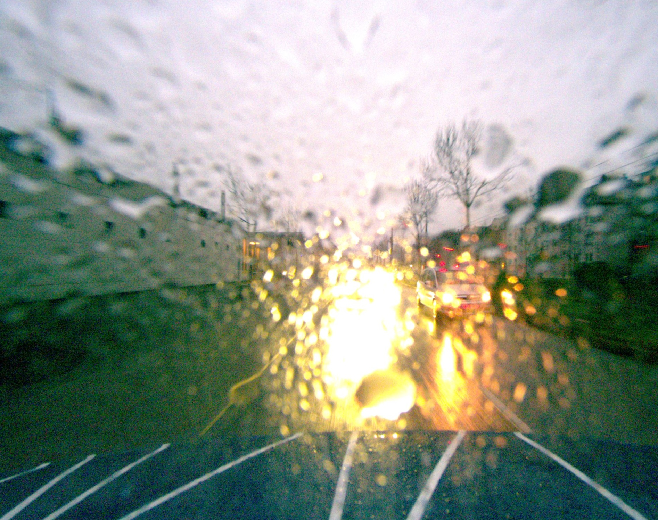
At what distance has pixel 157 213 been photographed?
2061 cm

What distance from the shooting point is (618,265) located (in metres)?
45.6

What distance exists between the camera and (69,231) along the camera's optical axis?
1472 cm

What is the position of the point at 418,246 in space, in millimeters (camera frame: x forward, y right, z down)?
(29036, 8539, -1209)

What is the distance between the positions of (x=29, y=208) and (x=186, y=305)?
6497 millimetres

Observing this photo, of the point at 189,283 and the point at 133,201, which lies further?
the point at 189,283

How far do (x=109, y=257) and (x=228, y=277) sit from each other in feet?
46.4

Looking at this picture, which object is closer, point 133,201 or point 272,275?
point 133,201

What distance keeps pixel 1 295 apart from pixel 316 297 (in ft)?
41.6

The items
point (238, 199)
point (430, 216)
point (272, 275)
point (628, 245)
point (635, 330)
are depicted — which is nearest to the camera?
point (635, 330)

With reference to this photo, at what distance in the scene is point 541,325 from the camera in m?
7.51

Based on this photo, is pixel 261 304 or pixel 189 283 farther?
pixel 189 283

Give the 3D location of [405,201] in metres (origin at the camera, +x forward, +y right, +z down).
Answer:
(26.64, 6.72, -4.91)

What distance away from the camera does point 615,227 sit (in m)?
45.8

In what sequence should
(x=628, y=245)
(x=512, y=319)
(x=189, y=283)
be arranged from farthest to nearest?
(x=628, y=245) → (x=189, y=283) → (x=512, y=319)

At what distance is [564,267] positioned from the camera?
54.3m

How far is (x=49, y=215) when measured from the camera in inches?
545

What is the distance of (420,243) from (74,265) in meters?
24.3

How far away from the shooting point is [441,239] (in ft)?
219

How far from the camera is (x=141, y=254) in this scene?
19.1m

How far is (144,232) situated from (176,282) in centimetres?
428

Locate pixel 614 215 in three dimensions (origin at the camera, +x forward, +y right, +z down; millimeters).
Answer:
(45887, 44978, -7027)

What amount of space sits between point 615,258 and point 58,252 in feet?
212
